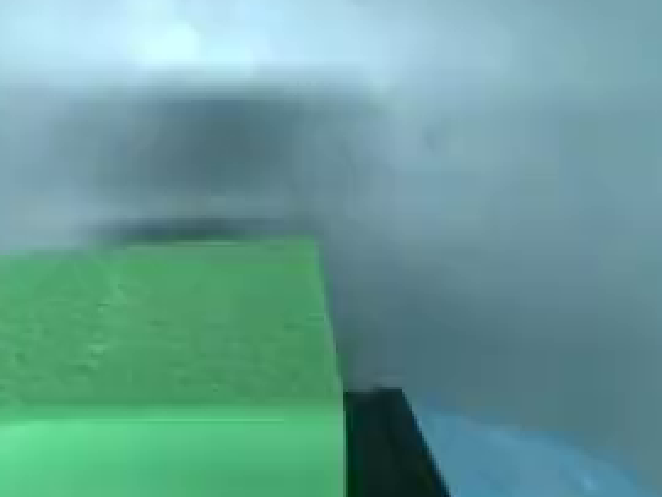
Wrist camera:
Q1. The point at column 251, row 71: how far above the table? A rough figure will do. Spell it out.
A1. Zero centimetres.

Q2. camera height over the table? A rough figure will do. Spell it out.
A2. Twenty-five centimetres.

